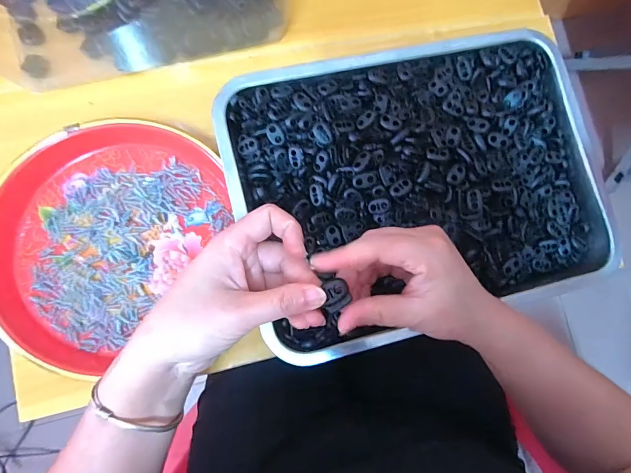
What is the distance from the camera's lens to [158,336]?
223 mm

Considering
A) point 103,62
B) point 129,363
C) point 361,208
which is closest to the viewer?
point 129,363

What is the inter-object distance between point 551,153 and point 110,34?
0.46m

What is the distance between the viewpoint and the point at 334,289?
0.24 metres

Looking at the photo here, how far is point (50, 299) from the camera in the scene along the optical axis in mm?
357

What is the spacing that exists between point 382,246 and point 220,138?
7.65 inches

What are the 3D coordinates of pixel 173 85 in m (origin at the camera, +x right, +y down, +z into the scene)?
(-0.144, -0.156, 0.405)

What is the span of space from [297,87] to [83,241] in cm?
24.4

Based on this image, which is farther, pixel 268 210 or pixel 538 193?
pixel 538 193

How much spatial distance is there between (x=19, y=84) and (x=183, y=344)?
0.34 m

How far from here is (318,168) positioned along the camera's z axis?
34.8cm

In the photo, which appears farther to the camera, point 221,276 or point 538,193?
point 538,193

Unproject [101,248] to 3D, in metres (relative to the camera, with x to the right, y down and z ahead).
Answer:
(-0.193, 0.011, 0.365)

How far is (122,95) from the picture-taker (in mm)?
399

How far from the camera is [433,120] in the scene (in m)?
0.35

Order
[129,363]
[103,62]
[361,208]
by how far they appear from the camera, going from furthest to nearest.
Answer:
[103,62], [361,208], [129,363]

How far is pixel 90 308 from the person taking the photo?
0.36 metres

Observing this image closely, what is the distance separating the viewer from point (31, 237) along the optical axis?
1.207 feet

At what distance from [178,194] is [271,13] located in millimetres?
209

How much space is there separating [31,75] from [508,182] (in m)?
0.47

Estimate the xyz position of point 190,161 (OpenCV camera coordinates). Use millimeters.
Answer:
(-119, -73, 380)

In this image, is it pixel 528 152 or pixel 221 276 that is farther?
pixel 528 152

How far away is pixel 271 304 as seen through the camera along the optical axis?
23.1 centimetres
